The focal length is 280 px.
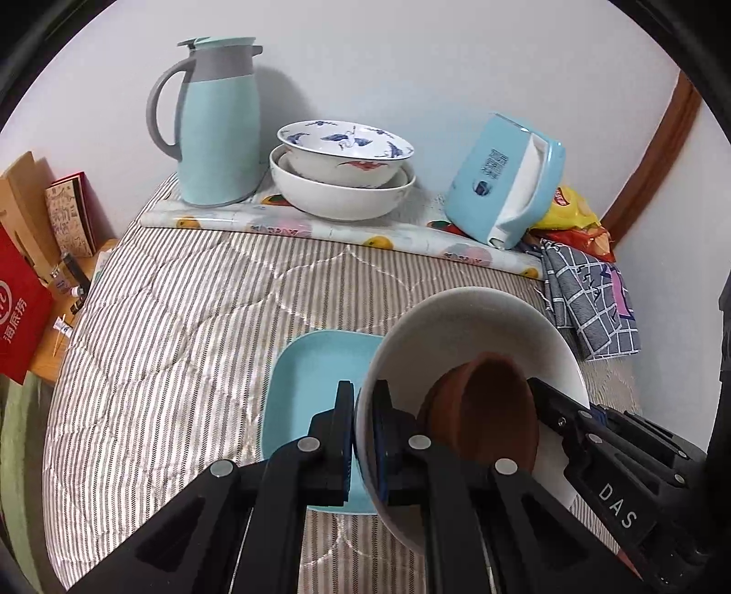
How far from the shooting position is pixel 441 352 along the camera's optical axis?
0.13 meters

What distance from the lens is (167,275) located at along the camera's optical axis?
0.26 metres

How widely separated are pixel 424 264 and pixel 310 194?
0.17m

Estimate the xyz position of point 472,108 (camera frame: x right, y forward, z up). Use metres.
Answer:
(0.185, 0.341, 0.347)

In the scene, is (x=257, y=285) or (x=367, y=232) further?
(x=367, y=232)

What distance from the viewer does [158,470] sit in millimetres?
162

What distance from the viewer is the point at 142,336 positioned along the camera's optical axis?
0.22 m

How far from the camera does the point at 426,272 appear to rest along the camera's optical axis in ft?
1.12

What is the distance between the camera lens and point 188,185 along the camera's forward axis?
0.981 feet

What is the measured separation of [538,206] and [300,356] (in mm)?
318

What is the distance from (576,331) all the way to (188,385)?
0.49 meters

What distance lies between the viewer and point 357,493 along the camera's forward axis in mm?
182

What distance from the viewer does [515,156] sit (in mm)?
288

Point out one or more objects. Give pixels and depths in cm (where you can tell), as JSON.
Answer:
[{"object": "plain white wall", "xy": [411, 68]}, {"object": "white bowl", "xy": [480, 315], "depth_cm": 12.7}, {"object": "striped quilted bedding", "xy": [182, 320], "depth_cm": 24.2}, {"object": "blue plate", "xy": [315, 365], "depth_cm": 23.2}]

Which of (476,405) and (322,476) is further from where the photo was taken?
(476,405)

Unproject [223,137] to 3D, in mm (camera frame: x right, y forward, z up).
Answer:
(-169, 261, 220)

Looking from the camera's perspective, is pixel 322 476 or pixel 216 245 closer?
pixel 322 476

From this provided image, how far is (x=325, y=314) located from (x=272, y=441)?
0.14 metres
